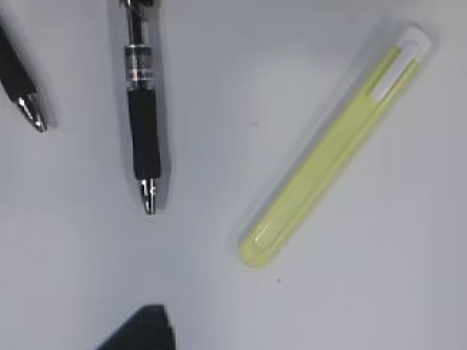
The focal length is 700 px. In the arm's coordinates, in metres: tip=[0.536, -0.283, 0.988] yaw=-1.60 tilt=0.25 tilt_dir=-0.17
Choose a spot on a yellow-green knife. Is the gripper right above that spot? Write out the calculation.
Yellow-green knife: at (336, 145)
Going straight down, the gripper lands at: (299, 156)
Gap right in the image ~ 0.016 m
Gap up in the image ~ 0.005 m
Image right, in the arm's axes = (cos(yaw), sin(yaw)) = (cos(-1.60), sin(-1.60)) = (-0.029, -1.000)
Image up, in the arm's axes = (-sin(yaw), cos(yaw)) = (1.000, -0.029)
Move = gap right * image right + gap up * image up = 0.016 * (-0.029, -1.000) + 0.005 * (1.000, -0.029) = (0.005, -0.016) m
Target = tip + move = (0.536, -0.283) + (0.005, -0.016) = (0.541, -0.299) m
Length of the move = sqrt(0.005**2 + (-0.016)**2) = 0.017 m
Lined up (within 0.02 m)? 0.017 < 0.02, so yes
